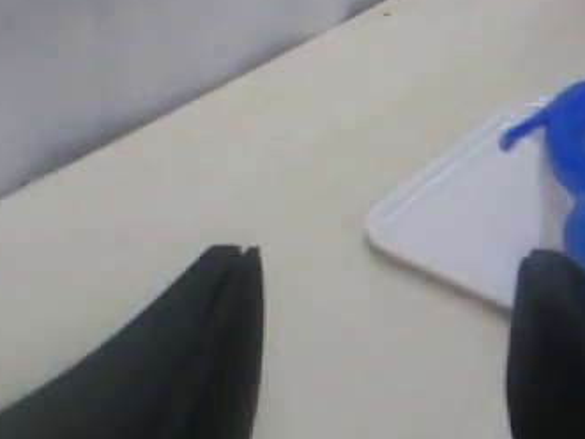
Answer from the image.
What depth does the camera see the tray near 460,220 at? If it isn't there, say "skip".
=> 49.9 centimetres
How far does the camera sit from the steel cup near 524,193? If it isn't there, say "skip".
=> skip
